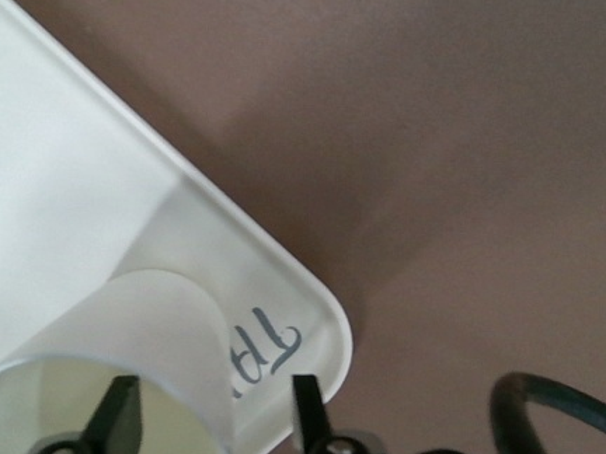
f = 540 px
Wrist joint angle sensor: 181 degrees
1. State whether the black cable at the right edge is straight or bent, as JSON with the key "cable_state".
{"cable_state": "bent"}
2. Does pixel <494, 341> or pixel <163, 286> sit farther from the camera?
pixel <494, 341>
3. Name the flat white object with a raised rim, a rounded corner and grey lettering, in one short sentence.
It is a white tray.
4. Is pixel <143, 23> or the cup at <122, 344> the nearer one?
the cup at <122, 344>
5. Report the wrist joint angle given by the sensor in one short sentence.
The wrist joint angle is 181 degrees.
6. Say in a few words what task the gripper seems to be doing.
Picking up or placing a white cup
